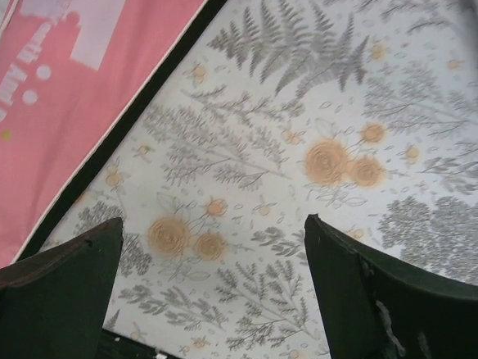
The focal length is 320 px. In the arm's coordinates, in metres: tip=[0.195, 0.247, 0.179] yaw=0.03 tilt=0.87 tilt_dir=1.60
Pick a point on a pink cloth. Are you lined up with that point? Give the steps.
Pink cloth: at (78, 49)
Spot straight below the gripper: (214, 204)
Gap right in the image ≈ -0.119 m
Gap up in the image ≈ 0.137 m
Image right, in the arm's axes = (cos(yaw), sin(yaw)) = (cos(0.03), sin(0.03)) = (1.000, 0.030)
Image up, in the arm's axes = (-sin(yaw), cos(yaw)) = (-0.030, 1.000)
Move = gap right * image right + gap up * image up = -0.119 * (1.000, 0.030) + 0.137 * (-0.030, 1.000) = (-0.123, 0.133) m
Target = tip + move = (0.195, 0.247) + (-0.123, 0.133) = (0.072, 0.380) m
Length of the move = sqrt((-0.123)^2 + 0.133^2) = 0.181 m
Lined up (within 0.02 m)? 0.181 >= 0.02, so no
